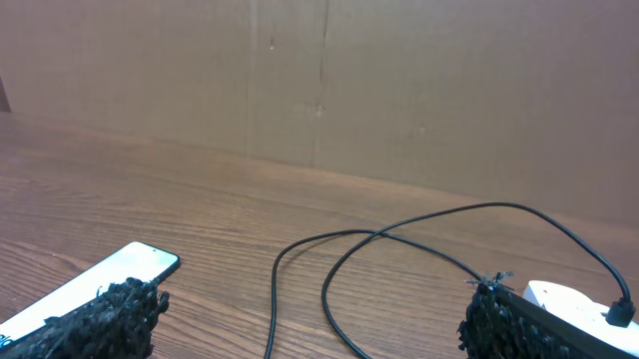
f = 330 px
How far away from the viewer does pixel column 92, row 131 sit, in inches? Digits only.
29.9
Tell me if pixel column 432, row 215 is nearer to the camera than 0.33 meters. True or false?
false
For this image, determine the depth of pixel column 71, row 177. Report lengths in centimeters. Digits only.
54.4
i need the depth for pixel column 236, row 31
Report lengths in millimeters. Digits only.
606
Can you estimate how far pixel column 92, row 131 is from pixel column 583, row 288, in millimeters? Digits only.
962
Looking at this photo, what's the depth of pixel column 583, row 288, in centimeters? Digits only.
38.7
